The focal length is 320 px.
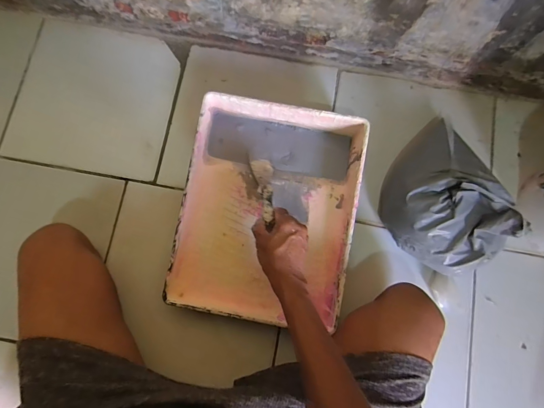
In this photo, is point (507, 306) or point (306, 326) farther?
point (507, 306)

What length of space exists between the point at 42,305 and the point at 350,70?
0.651m

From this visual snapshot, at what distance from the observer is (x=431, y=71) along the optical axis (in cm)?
62.1

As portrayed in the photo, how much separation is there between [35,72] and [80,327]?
522mm

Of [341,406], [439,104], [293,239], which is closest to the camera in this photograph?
[341,406]

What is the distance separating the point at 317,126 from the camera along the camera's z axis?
1.872ft

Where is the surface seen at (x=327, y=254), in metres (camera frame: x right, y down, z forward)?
(0.093, 0.086, 0.549)

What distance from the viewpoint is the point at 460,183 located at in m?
0.499

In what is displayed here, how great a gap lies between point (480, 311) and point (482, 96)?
40.4 centimetres

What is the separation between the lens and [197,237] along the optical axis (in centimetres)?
53.8

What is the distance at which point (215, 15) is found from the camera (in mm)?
575

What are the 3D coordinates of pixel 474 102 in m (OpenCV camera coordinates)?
(0.388, -0.196, 0.638)

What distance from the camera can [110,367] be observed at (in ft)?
1.300

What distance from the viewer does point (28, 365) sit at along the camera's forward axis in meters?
0.380

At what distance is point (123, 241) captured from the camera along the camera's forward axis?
1.846 ft

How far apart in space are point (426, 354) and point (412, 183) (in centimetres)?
25.6

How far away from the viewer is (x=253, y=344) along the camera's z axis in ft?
1.787

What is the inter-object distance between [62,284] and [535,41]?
788mm

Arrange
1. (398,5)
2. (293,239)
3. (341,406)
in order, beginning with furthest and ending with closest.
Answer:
(398,5) → (293,239) → (341,406)

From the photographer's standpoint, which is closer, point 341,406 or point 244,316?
point 341,406

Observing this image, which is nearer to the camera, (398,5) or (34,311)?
(34,311)

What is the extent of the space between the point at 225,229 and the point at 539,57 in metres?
0.595

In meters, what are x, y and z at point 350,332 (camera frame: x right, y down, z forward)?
(0.110, 0.183, 0.461)
